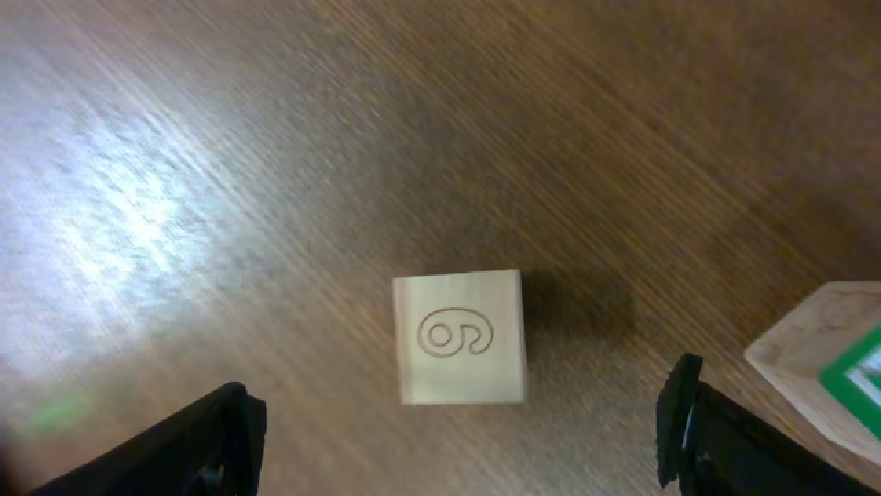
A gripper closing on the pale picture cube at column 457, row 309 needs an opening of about 1 inch.
